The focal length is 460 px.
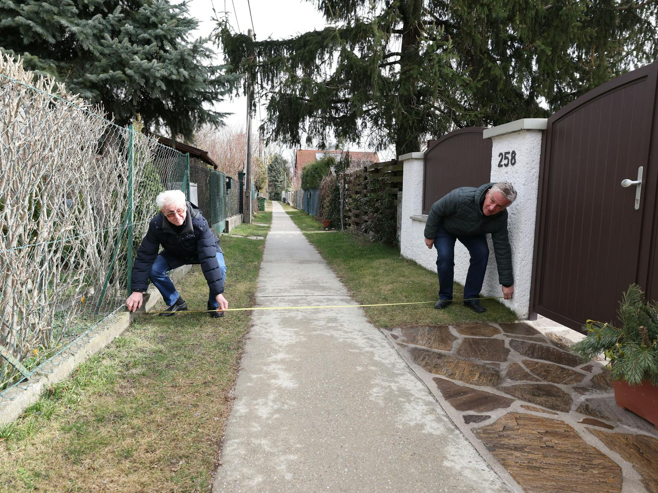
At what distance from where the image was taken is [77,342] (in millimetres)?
3412

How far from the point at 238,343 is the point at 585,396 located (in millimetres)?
2668

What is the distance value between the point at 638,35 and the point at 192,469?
442 inches

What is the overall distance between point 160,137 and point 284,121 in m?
2.76

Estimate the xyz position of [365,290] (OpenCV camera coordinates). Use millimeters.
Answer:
(494, 594, 6203)

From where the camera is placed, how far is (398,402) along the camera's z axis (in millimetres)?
2916

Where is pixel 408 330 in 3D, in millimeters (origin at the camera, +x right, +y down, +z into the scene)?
(771, 818, 4430)

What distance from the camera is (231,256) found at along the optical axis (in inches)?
355

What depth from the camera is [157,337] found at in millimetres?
4062

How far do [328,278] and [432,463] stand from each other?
16.4 ft

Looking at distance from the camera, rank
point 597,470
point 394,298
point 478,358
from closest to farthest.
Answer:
1. point 597,470
2. point 478,358
3. point 394,298

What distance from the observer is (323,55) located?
9.62 metres

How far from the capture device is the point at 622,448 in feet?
7.94

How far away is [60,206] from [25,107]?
2.83 feet

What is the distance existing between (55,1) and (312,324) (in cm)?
775

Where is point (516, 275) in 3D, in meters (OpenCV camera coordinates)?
(1.96, 0.31, 4.77)

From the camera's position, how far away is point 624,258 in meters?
3.48

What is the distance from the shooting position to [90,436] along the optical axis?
2.42 metres

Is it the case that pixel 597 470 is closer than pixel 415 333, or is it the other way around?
pixel 597 470

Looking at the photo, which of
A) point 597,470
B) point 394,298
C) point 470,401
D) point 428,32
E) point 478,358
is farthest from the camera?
point 428,32

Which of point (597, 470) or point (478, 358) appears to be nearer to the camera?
point (597, 470)

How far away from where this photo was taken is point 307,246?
1145cm
